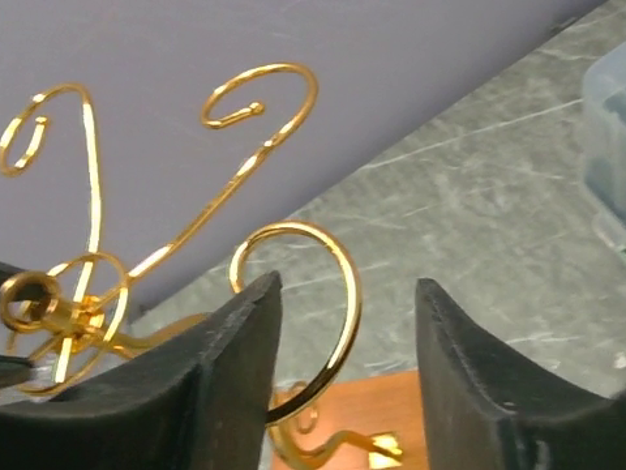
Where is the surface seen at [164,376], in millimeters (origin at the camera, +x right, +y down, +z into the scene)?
(-21, 20, 85)

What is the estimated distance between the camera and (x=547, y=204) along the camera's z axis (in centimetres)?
49.3

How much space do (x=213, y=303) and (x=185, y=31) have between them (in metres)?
0.293

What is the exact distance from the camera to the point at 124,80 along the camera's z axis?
521 mm

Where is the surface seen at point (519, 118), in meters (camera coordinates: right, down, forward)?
(0.210, -0.119, 0.554)

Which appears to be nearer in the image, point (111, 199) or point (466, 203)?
point (466, 203)

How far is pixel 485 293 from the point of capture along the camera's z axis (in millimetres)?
484

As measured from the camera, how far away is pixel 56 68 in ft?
1.637

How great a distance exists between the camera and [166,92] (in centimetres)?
53.8

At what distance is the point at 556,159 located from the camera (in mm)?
509

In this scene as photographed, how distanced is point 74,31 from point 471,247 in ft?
1.271

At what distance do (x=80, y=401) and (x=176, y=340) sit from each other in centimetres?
3.1

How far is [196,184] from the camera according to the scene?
621 millimetres

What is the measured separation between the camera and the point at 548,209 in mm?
490

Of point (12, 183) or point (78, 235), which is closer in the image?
point (12, 183)

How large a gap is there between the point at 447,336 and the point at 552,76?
1.779 feet

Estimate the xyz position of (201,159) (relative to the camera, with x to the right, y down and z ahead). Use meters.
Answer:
(-0.115, -0.079, 0.602)

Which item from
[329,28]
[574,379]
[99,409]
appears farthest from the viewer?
[329,28]

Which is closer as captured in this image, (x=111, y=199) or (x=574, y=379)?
(x=574, y=379)

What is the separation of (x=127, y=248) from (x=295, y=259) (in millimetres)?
196

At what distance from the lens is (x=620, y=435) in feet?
0.103

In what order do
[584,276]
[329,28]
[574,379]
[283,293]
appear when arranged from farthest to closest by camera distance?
[283,293] > [329,28] > [584,276] > [574,379]

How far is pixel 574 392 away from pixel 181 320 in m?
0.604
